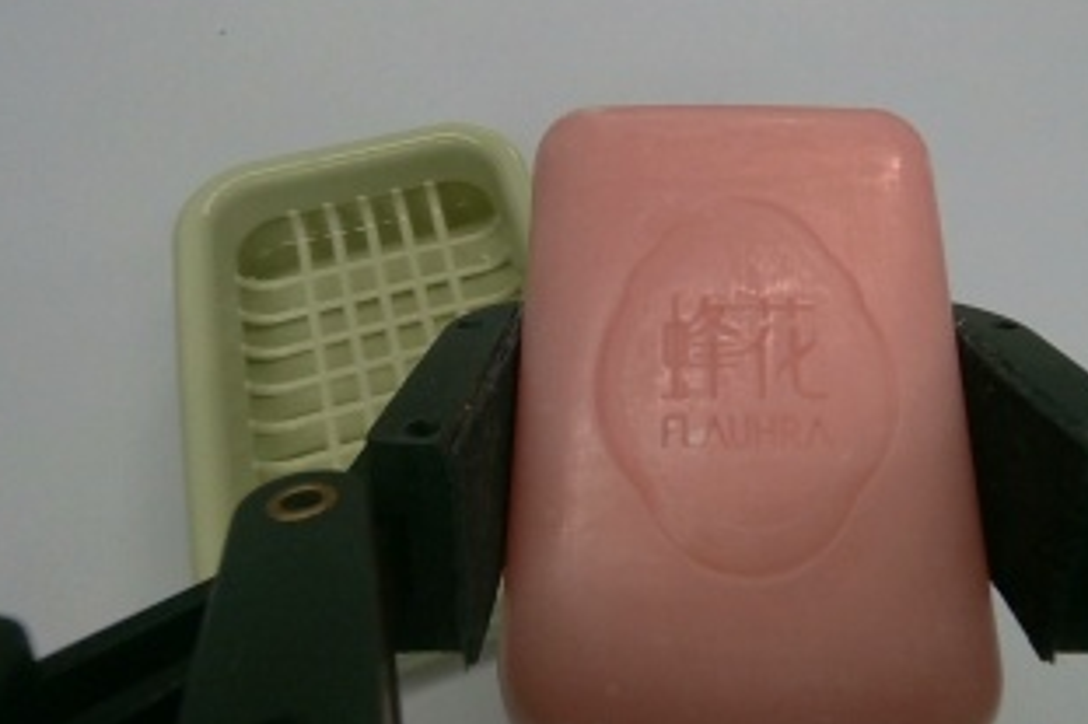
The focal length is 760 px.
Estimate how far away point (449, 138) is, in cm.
19.8
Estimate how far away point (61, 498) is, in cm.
17.7
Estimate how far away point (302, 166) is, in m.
0.19
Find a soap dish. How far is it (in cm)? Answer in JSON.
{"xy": [344, 243], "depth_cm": 19.9}
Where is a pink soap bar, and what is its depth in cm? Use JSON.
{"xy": [746, 578], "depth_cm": 7.4}
